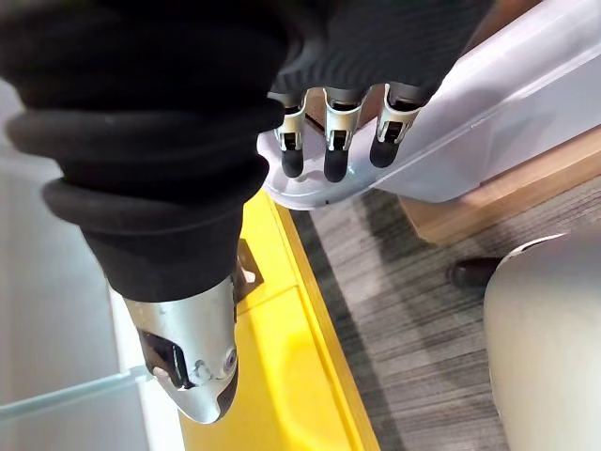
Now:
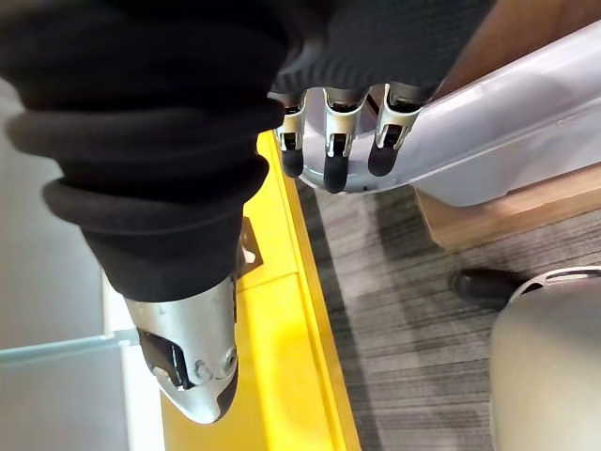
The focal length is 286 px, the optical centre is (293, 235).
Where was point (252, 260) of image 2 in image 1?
[252, 280]
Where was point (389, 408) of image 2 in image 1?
[406, 409]
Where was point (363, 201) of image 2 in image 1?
[354, 208]
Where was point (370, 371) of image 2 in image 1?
[383, 375]
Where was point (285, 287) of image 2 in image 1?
[287, 300]
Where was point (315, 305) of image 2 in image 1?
[317, 315]
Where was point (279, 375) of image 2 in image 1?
[292, 388]
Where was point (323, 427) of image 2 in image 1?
[340, 435]
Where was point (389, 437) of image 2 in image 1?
[411, 439]
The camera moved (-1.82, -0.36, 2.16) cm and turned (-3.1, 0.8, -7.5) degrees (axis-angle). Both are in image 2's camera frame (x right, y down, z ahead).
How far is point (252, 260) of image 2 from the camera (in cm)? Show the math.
In image 1: (252, 280)
Lens distortion: small
With the camera's turn undone = (252, 280) rotated by (3.1, -0.8, 7.5) degrees = (244, 258)
Shift in x = 244 - 252 = -8 px, too small to triangulate
Depth: about 52.3 cm
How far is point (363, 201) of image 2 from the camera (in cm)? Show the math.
In image 1: (354, 208)
Lens distortion: small
With the camera's turn undone = (354, 208) rotated by (3.1, -0.8, 7.5) degrees = (354, 200)
Shift in x = 354 - 363 = -9 px, too small to triangulate
Depth: about 67.8 cm
